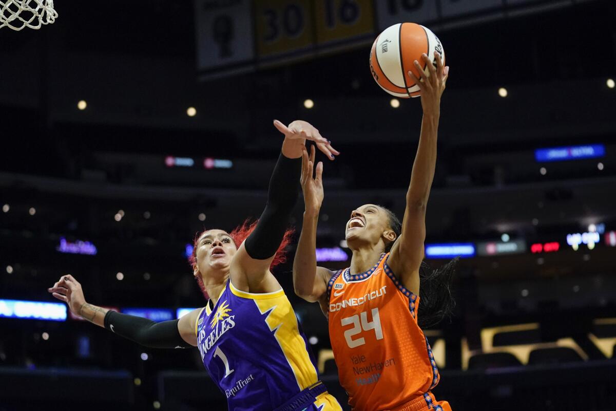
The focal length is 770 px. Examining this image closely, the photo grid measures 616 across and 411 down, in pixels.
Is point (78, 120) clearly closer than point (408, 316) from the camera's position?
No

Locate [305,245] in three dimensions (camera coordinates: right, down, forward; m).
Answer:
(-0.02, 0.23, 4.41)

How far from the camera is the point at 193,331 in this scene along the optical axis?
4746 millimetres

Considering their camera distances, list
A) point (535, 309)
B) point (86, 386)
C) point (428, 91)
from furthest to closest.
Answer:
point (535, 309) → point (86, 386) → point (428, 91)

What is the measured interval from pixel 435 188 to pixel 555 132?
5.37 m

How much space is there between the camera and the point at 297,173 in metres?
3.62

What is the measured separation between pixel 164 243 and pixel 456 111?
11209 millimetres

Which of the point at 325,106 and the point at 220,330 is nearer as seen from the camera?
the point at 220,330

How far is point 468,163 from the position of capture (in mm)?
26812

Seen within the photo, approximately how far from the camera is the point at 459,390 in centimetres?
1955

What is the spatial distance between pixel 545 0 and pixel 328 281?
8470 mm

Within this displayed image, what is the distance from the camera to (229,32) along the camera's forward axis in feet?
44.4

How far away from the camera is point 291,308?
4.11 meters

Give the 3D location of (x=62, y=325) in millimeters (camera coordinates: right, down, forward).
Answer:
(-6838, 3358, 21344)

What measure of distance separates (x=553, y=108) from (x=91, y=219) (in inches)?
638

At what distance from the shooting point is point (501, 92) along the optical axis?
26.8 metres

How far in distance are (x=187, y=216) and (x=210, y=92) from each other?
4371 millimetres

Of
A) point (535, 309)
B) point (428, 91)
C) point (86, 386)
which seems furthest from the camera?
point (535, 309)

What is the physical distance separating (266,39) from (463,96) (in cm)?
1509

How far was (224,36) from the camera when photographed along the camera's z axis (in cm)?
1359

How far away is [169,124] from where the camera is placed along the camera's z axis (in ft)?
84.9

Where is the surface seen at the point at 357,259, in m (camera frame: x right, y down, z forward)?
(0.30, 0.33, 4.64)

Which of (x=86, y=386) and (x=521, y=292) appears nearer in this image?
(x=86, y=386)
